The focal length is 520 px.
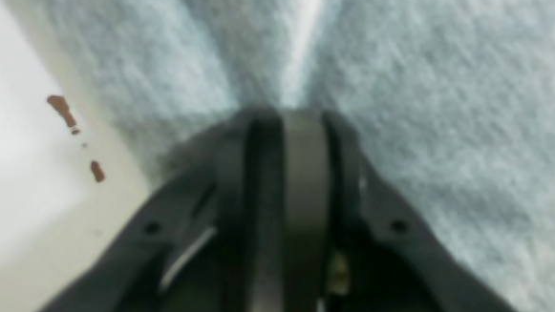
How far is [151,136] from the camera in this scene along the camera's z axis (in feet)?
0.40

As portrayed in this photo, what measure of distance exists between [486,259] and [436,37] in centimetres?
6.3

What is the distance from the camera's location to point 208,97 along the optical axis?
12.3 centimetres

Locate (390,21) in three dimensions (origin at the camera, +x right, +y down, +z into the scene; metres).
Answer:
(0.028, -0.034, 0.131)

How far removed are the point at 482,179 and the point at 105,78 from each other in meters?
0.10

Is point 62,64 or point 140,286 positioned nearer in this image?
point 140,286

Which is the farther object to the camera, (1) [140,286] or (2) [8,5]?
(2) [8,5]

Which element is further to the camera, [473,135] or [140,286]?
[473,135]

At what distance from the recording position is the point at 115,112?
4.81 inches

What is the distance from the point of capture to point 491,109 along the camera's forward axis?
13.7 centimetres

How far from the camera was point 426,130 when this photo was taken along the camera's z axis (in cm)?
13.6

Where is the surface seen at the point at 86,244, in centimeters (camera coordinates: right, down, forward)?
(-4.7, 2.2, 12.8)

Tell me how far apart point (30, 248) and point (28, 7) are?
5.8cm

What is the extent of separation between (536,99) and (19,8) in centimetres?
13.1

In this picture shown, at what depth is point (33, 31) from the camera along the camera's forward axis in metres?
0.12

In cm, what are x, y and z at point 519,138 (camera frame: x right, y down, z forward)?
(6.5, -0.5, 13.9)

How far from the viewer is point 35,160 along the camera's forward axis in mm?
125

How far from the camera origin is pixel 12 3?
0.401 ft

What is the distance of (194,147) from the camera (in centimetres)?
12.3

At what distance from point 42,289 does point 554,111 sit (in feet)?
0.46

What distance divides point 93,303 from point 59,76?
7.3cm
